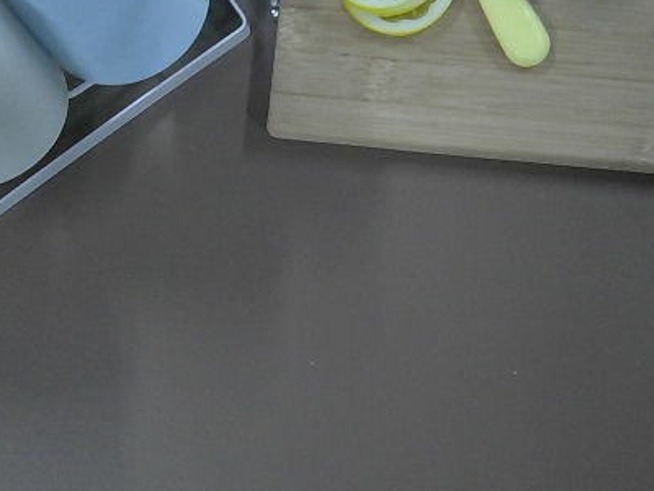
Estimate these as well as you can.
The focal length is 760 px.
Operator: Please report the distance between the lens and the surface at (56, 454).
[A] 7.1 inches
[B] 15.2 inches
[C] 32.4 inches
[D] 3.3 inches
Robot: [B] 15.2 inches
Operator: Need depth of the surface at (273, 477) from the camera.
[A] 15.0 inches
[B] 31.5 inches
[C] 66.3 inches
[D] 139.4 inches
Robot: [A] 15.0 inches
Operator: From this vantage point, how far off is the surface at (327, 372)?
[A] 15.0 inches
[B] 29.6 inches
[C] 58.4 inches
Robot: [A] 15.0 inches
